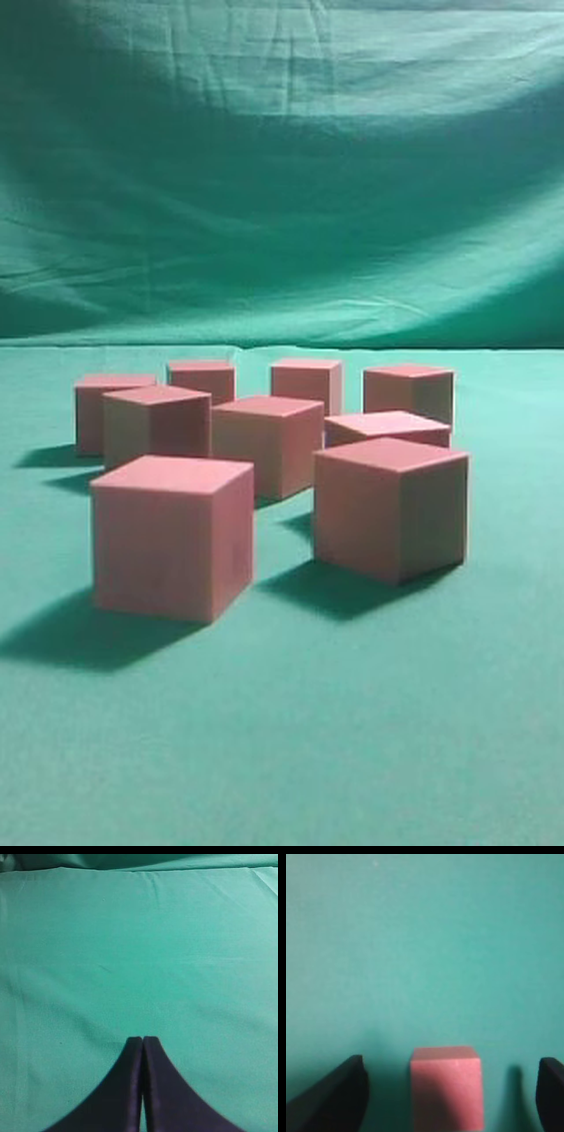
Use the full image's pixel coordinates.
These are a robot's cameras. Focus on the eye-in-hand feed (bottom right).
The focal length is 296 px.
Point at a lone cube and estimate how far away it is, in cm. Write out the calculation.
Position in the image: (446, 1096)
Edge pixels: (411, 1091), (482, 1087)
Apparent size = sqrt((482 - 411)^2 + (1091 - 1087)^2) = 71 px
Physical size: about 3.0 cm
Depth = focal length * physical size / apparent size = 296 * 3.0 / 71 = 12.5 cm
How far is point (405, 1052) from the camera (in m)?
0.150
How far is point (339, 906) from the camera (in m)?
0.150
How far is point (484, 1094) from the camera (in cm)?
15.2
